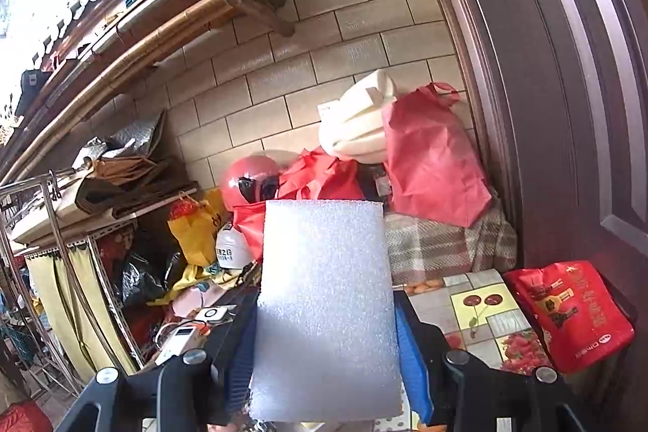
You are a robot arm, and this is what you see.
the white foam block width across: 5 centimetres
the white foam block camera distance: 10 centimetres
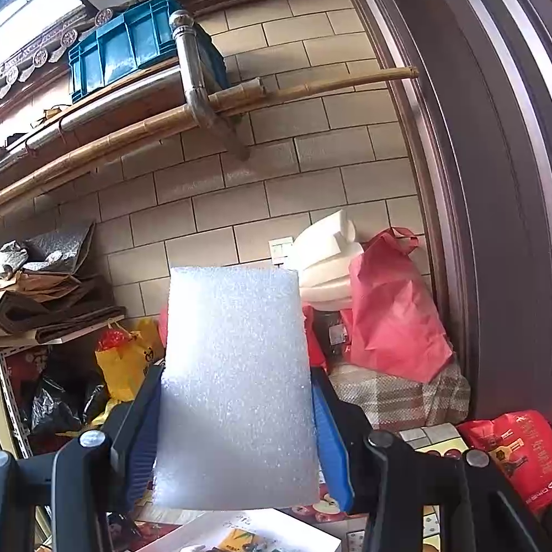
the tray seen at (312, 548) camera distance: 43 centimetres
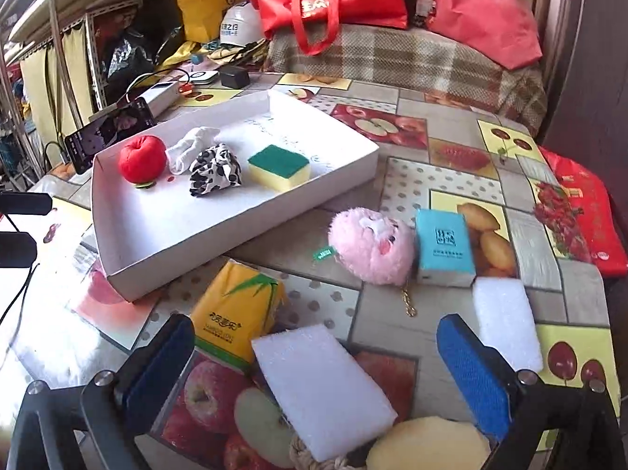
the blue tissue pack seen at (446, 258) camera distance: 22 centimetres
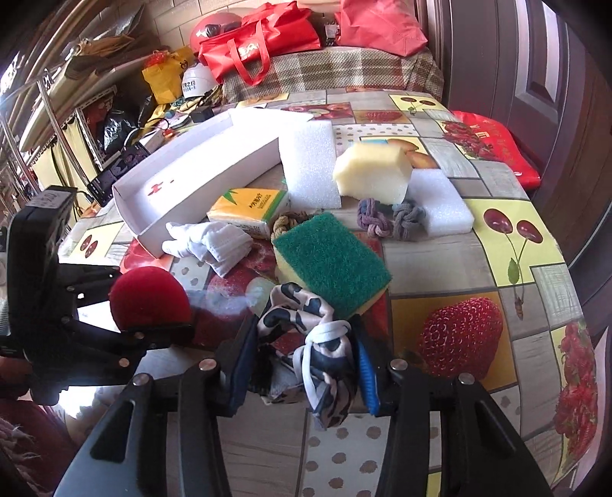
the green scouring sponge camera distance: 12 centimetres
